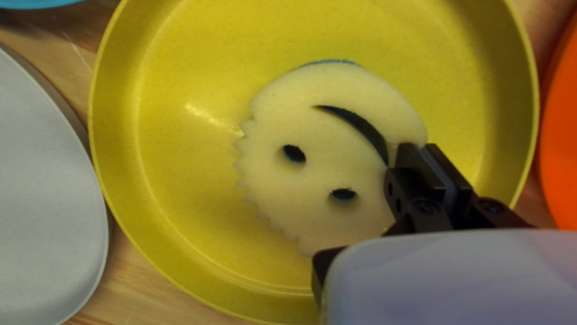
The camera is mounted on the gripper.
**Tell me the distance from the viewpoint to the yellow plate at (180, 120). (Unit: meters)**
0.203 meters.

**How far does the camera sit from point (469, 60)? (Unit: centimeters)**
17.9 centimeters.

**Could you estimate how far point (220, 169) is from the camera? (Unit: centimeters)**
21.3 centimeters.

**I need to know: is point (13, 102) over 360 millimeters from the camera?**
No.

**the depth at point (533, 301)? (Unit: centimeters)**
6.2 centimeters.

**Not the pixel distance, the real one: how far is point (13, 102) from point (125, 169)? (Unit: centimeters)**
8.2 centimeters.

